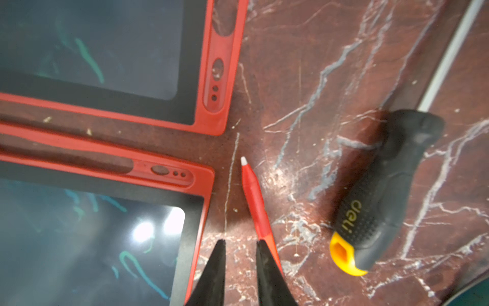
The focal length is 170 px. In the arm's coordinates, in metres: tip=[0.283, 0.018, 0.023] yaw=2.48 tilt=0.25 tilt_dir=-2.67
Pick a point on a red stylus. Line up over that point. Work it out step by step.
Red stylus: at (252, 189)
Where the gripper would land: (239, 232)
Error right in the image ≈ 0.006 m
Error up in the image ≈ 0.029 m
Image right, in the arm's axes = (cos(yaw), sin(yaw)) = (cos(2.48), sin(2.48)) = (-0.789, 0.614)
Image up, in the arm's axes = (-sin(yaw), cos(yaw)) = (-0.614, -0.789)
Move = error right * image right + error up * image up = 0.006 * (-0.789, 0.614) + 0.029 * (-0.614, -0.789) = (-0.023, -0.019) m
Target = tip + move = (0.283, 0.018) + (-0.023, -0.019) = (0.260, -0.001) m
Length of the move = sqrt((-0.023)^2 + (-0.019)^2) = 0.030 m
Lined up before the move (within 0.02 m)? 0.030 >= 0.02, so no
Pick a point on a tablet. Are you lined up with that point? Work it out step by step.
Tablet: at (123, 60)
Where the gripper would land: (239, 232)
Error right in the image ≈ -0.051 m
Error up in the image ≈ 0.088 m
Image right, in the arm's axes = (cos(yaw), sin(yaw)) = (cos(2.48), sin(2.48)) = (-0.789, 0.614)
Image up, in the arm's axes = (-sin(yaw), cos(yaw)) = (-0.614, -0.789)
Move = error right * image right + error up * image up = -0.051 * (-0.789, 0.614) + 0.088 * (-0.614, -0.789) = (-0.014, -0.101) m
Target = tip + move = (0.283, 0.018) + (-0.014, -0.101) = (0.269, -0.083) m
Length of the move = sqrt((-0.014)^2 + (-0.101)^2) = 0.102 m
Lined up (within 0.02 m)? 0.102 >= 0.02, so no
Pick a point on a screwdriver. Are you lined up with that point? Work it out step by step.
Screwdriver: at (370, 215)
Where the gripper would land: (239, 232)
Error right in the image ≈ 0.064 m
Error up in the image ≈ 0.022 m
Image right, in the arm's axes = (cos(yaw), sin(yaw)) = (cos(2.48), sin(2.48)) = (-0.789, 0.614)
Image up, in the arm's axes = (-sin(yaw), cos(yaw)) = (-0.614, -0.789)
Move = error right * image right + error up * image up = 0.064 * (-0.789, 0.614) + 0.022 * (-0.614, -0.789) = (-0.064, 0.022) m
Target = tip + move = (0.283, 0.018) + (-0.064, 0.022) = (0.219, 0.040) m
Length of the move = sqrt((-0.064)^2 + 0.022^2) = 0.068 m
Lined up (within 0.02 m)? 0.068 >= 0.02, so no
